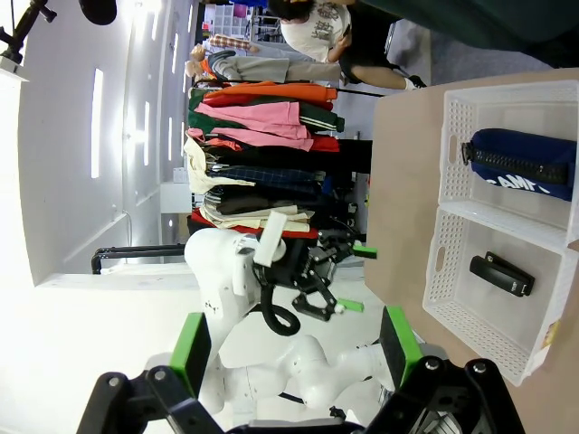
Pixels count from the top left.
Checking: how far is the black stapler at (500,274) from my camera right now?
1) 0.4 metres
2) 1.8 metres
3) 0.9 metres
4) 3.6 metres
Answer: 1
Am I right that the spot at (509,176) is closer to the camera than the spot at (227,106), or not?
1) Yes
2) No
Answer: 1
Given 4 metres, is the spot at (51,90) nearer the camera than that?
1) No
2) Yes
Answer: 2
